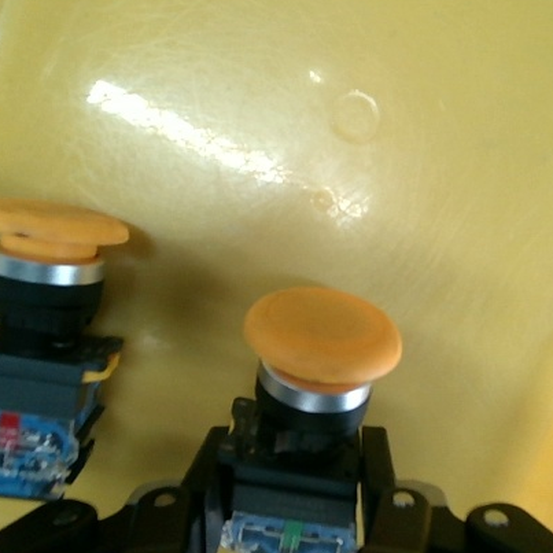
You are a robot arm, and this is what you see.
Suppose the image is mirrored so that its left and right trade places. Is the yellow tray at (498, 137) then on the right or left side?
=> left
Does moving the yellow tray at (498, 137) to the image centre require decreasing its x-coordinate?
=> yes
